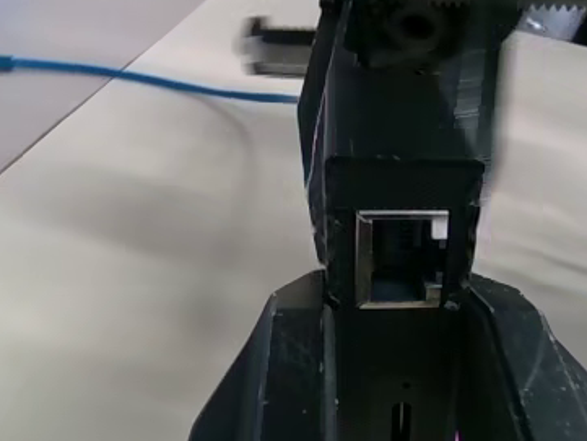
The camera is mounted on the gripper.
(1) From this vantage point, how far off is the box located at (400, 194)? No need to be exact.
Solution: 9 centimetres
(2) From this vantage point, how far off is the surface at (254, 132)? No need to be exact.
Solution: 38 centimetres
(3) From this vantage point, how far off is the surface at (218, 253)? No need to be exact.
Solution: 29 centimetres
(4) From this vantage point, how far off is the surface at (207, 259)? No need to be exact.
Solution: 28 centimetres
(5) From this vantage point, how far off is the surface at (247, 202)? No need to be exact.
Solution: 32 centimetres
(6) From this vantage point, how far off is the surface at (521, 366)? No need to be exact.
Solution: 7 centimetres
